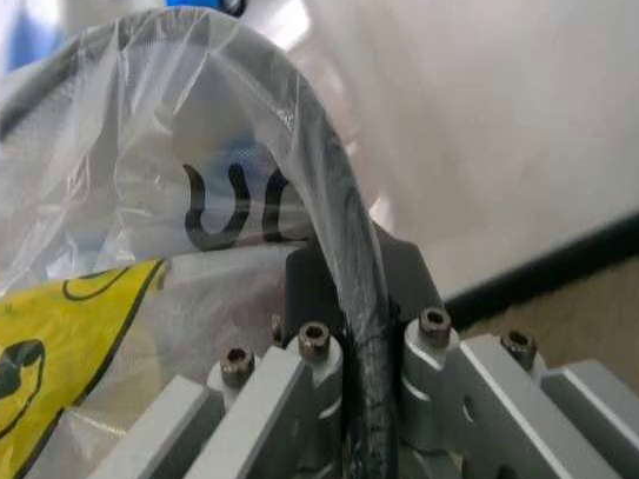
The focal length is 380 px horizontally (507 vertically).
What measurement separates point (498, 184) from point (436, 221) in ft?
0.261

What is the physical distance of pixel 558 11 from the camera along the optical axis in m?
0.394

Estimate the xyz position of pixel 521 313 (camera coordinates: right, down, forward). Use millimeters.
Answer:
(278, 76, 540)

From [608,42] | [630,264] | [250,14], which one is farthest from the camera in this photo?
[630,264]

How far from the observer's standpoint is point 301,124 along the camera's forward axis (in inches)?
4.13

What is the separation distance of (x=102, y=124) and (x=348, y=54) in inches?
12.21

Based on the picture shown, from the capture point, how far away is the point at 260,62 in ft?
0.370

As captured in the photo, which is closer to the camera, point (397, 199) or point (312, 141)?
point (312, 141)

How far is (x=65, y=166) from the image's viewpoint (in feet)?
0.480

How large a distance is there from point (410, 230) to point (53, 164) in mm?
415

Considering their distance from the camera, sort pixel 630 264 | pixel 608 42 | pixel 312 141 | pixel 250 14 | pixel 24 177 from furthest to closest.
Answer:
pixel 630 264 → pixel 608 42 → pixel 250 14 → pixel 24 177 → pixel 312 141

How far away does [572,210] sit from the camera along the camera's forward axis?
0.490 m

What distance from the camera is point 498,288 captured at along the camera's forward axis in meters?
0.536

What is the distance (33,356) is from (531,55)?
0.465 meters

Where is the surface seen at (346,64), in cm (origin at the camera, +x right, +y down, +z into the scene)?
(2.9, -14.0, 41.0)

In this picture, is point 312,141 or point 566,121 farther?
point 566,121

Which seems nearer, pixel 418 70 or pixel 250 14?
pixel 250 14

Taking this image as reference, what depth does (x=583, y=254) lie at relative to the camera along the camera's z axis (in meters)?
0.513

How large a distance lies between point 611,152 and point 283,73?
49.5 cm

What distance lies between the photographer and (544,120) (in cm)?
44.1

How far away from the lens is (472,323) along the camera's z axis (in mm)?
557

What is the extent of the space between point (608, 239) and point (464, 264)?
0.589 feet

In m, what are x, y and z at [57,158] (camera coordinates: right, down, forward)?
(-0.105, -0.024, 0.147)
